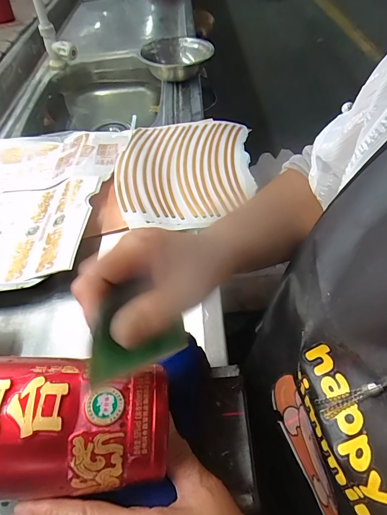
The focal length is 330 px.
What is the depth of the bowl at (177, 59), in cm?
76.7
